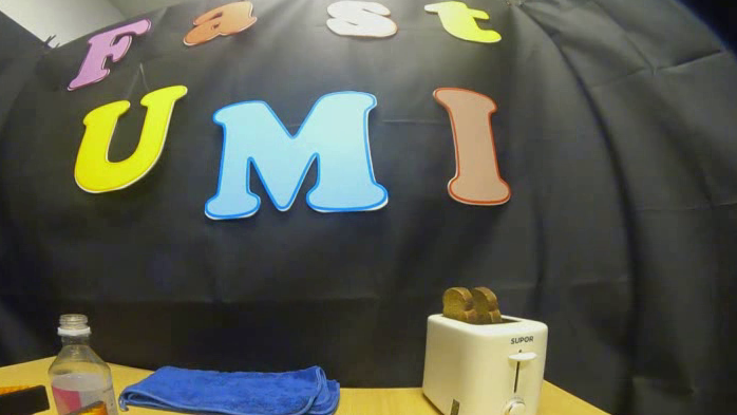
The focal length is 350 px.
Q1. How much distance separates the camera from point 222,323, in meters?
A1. About 0.293 meters from the camera.

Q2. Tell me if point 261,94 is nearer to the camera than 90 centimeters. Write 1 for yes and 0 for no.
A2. 1

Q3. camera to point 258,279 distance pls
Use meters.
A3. The camera is 0.306 meters from point 258,279.

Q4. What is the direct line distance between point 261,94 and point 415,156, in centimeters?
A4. I get 20.6 centimeters.

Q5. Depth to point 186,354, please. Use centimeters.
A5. Somewhere near 28.3 centimeters.

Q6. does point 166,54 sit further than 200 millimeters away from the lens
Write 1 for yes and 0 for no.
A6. 1

